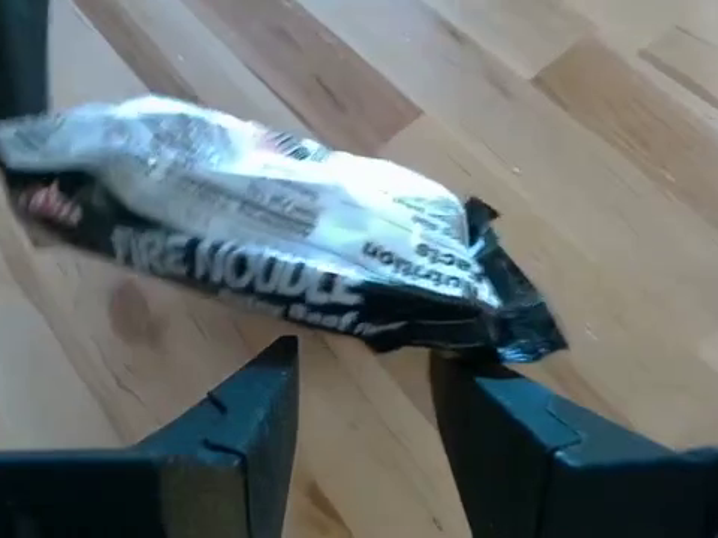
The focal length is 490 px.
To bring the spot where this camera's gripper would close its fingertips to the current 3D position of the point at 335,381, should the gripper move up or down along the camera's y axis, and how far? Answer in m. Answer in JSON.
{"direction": "down", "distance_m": 0.023}

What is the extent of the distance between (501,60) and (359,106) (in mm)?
68

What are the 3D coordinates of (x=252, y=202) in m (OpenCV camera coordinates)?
(-0.021, -0.013, 0.094)

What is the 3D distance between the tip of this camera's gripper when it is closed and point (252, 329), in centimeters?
9.3

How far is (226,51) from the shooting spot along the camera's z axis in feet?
0.782

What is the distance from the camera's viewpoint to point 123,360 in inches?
7.41

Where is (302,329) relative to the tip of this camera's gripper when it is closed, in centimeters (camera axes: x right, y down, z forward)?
(-2.5, 0.5, 8.0)

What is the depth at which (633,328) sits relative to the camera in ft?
0.601

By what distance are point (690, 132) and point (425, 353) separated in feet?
0.472

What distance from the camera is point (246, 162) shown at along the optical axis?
0.099 metres

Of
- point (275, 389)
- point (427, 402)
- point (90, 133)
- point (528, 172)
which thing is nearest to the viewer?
point (275, 389)

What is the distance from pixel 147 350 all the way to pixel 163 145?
0.118 meters

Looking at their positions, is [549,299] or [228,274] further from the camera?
[549,299]

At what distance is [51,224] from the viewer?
3.93 inches

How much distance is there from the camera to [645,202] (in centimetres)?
19.9

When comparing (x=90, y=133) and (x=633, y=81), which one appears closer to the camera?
(x=90, y=133)

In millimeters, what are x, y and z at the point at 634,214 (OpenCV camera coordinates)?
(108, -21, 198)

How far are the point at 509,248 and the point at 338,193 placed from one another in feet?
0.379

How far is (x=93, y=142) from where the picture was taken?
0.098m

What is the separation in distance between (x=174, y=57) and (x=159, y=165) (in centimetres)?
17.6

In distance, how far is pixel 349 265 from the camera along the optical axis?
9.1 cm

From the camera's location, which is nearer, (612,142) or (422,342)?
(422,342)

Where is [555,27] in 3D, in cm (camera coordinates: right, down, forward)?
(9.1, -11.2, 23.0)

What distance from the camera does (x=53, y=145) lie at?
98mm

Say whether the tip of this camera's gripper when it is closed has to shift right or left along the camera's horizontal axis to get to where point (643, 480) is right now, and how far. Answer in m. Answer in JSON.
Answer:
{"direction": "right", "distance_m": 0.023}

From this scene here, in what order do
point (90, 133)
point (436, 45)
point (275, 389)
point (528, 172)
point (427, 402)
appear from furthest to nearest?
point (436, 45), point (528, 172), point (427, 402), point (90, 133), point (275, 389)

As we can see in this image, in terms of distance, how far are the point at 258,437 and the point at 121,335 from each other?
154 mm
